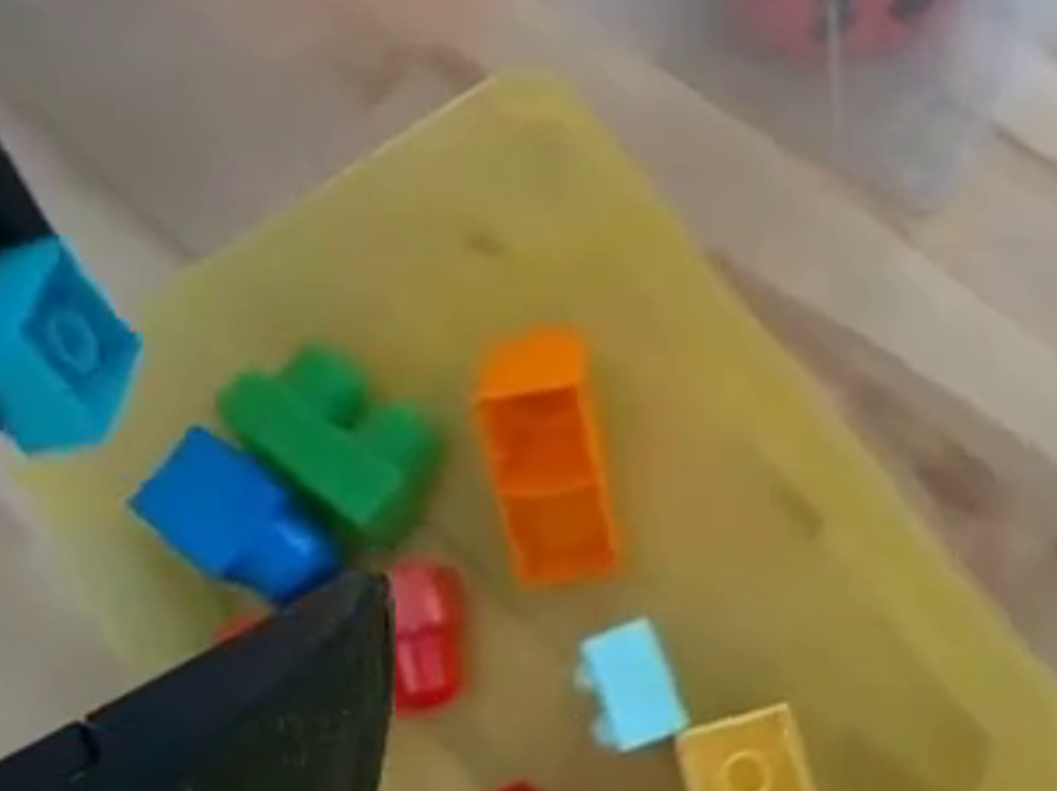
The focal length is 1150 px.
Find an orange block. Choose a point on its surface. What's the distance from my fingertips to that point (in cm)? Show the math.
Where the fingertips would meet: pixel (778, 634), depth ≈ 10.9 cm
Orange block: pixel (530, 407), depth ≈ 33.0 cm
Ahead = object depth − fingertip depth = 33.0 − 10.9 = 22.1 cm
Right of the fingertips ≈ -5.0 cm
Down from the fingertips ≈ -2.7 cm
Distance = √(ahead² + right² + down²) = √(22.1² + (-5.0)² + (-2.7)²) = 22.8 cm
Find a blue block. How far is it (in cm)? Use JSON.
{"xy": [40, 341], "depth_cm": 23.9}
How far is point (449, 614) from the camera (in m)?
0.34
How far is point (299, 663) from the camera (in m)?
0.08
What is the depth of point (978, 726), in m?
0.33
